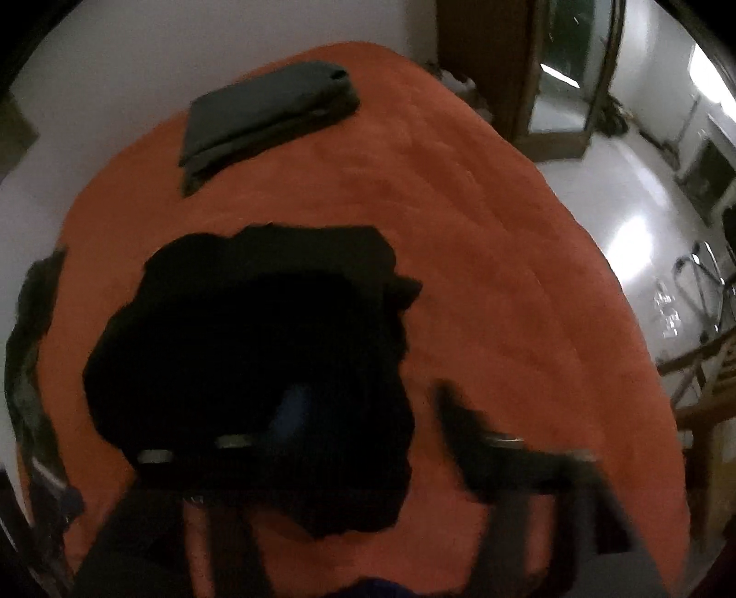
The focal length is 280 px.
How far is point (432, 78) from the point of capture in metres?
0.496

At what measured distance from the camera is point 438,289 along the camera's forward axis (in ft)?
0.958

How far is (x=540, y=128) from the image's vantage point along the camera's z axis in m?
0.777

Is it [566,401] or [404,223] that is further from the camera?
[404,223]

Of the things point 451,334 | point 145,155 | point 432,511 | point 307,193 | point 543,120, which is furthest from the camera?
point 543,120

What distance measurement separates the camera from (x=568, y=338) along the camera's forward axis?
24.7cm

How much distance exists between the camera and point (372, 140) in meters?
0.400

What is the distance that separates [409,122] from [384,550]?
1.955 feet

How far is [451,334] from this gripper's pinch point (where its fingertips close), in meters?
0.165

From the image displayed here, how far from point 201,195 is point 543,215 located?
1.772 feet

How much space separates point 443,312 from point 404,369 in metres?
0.072

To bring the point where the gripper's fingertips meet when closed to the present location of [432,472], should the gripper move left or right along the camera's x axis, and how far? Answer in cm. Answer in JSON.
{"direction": "right", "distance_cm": 6.0}

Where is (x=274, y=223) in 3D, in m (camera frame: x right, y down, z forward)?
(-0.121, -0.116, 0.354)

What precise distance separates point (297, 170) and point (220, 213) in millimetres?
137

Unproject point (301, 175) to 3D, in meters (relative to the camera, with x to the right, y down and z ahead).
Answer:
(-0.097, -0.201, 0.386)

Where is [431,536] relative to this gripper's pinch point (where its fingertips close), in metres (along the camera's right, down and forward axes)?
(0.060, 0.172, 0.063)

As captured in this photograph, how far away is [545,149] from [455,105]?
817 mm

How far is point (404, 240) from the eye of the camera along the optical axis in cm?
32.0

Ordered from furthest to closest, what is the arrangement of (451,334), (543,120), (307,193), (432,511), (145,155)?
1. (543,120)
2. (145,155)
3. (307,193)
4. (451,334)
5. (432,511)

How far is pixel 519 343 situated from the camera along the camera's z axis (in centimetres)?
25.6

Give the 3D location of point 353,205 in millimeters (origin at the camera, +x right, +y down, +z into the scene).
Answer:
(-16, -134, 350)

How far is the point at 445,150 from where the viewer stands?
37.2 cm

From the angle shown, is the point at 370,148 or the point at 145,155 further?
the point at 145,155

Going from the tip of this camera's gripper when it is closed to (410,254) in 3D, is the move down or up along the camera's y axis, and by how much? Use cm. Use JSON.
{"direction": "up", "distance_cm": 9.9}

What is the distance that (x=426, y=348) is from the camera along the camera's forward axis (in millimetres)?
268

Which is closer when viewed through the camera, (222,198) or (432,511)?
(432,511)

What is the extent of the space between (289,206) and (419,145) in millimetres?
224
